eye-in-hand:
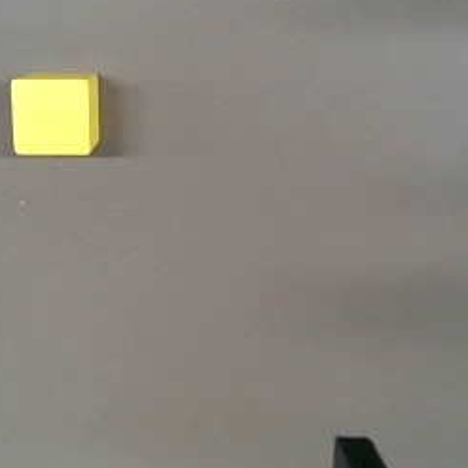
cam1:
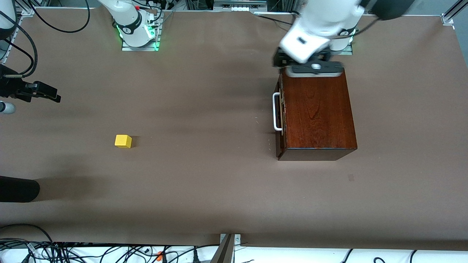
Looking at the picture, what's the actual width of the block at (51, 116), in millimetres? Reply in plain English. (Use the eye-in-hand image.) The block at (51, 116): about 59 mm.
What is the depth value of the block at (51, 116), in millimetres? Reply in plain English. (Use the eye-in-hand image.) Approximately 470 mm.
